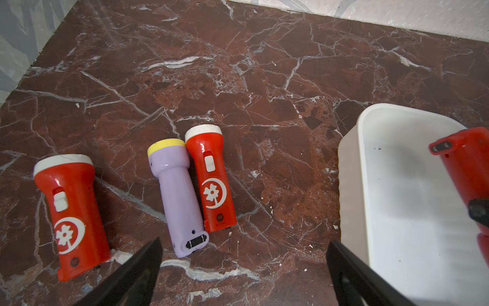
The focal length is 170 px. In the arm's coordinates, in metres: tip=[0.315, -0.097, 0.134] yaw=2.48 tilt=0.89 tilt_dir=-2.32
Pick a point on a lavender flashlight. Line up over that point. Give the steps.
Lavender flashlight: at (167, 152)
Spot straight below the gripper: (232, 241)
Offset right in the picture ~ -0.078 m
Offset up in the picture ~ 0.087 m
Picture right, in the arm's axes = (cos(yaw), sin(yaw)) = (cos(2.48), sin(2.48)) = (-0.789, 0.614)
Picture up, in the arm's axes = (-sin(yaw), cos(yaw)) = (-0.614, -0.789)
Move = offset right * picture right + offset up * picture up = -0.078 * (-0.789, 0.614) + 0.087 * (-0.614, -0.789) = (0.008, -0.117) m
Goal = tip + move = (0.315, -0.097) + (0.008, -0.117) = (0.323, -0.214) m
Length of the move = sqrt(0.008**2 + (-0.117)**2) = 0.117 m
Lined up before moving (within 0.02 m)? 0.117 >= 0.02, so no
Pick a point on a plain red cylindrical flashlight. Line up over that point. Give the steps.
Plain red cylindrical flashlight: at (204, 140)
Spot straight below the gripper: (232, 241)
Offset right in the picture ~ -0.038 m
Offset up in the picture ~ 0.102 m
Picture right, in the arm's axes = (cos(yaw), sin(yaw)) = (cos(2.48), sin(2.48)) = (-0.789, 0.614)
Picture up, in the arm's axes = (-sin(yaw), cos(yaw)) = (-0.614, -0.789)
Move = offset right * picture right + offset up * picture up = -0.038 * (-0.789, 0.614) + 0.102 * (-0.614, -0.789) = (-0.033, -0.104) m
Goal = tip + move = (0.315, -0.097) + (-0.033, -0.104) = (0.282, -0.201) m
Length of the move = sqrt((-0.033)**2 + (-0.104)**2) = 0.109 m
Lined up before moving (within 0.02 m)? 0.109 >= 0.02, so no
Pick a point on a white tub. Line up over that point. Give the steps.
White tub: at (410, 231)
Spot straight below the gripper: (232, 241)
Offset right in the picture ~ 0.240 m
Offset up in the picture ~ 0.011 m
Picture right, in the arm's axes = (cos(yaw), sin(yaw)) = (cos(2.48), sin(2.48)) = (-0.789, 0.614)
Picture up, in the arm's axes = (-sin(yaw), cos(yaw)) = (-0.614, -0.789)
Move = offset right * picture right + offset up * picture up = 0.240 * (-0.789, 0.614) + 0.011 * (-0.614, -0.789) = (-0.196, 0.139) m
Goal = tip + move = (0.315, -0.097) + (-0.196, 0.139) = (0.119, 0.042) m
Length of the move = sqrt((-0.196)**2 + 0.139**2) = 0.240 m
Lined up before moving (within 0.02 m)? 0.240 >= 0.02, so no
